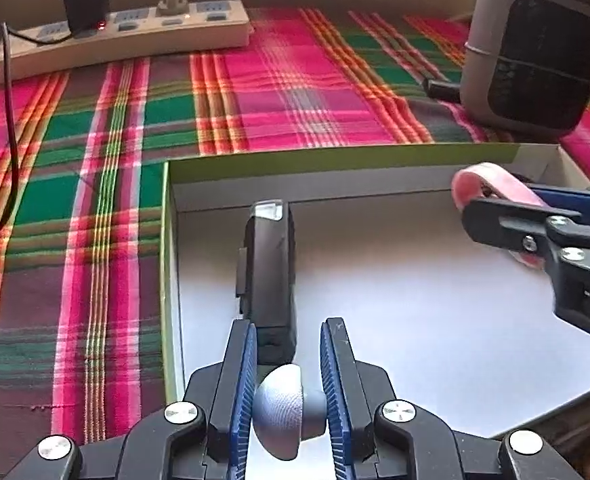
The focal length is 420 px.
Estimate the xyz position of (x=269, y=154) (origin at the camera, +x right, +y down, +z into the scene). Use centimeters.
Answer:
(-1.2, -4.0, 19.6)

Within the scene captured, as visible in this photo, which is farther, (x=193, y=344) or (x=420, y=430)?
(x=193, y=344)

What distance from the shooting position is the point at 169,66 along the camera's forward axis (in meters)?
0.32

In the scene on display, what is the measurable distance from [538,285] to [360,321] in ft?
0.35

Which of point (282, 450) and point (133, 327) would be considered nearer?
point (282, 450)

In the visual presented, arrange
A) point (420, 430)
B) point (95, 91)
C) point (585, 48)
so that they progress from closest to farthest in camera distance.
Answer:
point (420, 430)
point (585, 48)
point (95, 91)

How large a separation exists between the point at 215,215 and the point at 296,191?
43mm

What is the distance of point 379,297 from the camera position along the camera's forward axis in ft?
0.61

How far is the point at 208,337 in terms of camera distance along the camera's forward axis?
0.543 ft

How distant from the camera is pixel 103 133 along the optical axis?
0.26 meters

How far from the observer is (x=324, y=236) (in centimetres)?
20.7

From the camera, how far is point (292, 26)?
402mm

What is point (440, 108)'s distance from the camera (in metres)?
0.31

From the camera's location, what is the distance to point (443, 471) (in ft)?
0.20

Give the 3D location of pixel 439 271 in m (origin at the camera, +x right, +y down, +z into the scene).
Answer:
(0.072, 0.016, 0.199)

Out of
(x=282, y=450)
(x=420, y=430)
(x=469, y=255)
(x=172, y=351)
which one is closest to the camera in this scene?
(x=420, y=430)

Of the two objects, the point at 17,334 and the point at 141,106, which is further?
the point at 141,106

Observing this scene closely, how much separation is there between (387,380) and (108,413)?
4.36 inches

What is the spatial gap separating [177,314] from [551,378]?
171 millimetres

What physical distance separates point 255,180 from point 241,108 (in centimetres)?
9.8

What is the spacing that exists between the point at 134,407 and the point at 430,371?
0.12 meters

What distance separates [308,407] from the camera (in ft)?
0.32

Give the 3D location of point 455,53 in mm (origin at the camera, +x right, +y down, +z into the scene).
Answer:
(180, -205, 407)
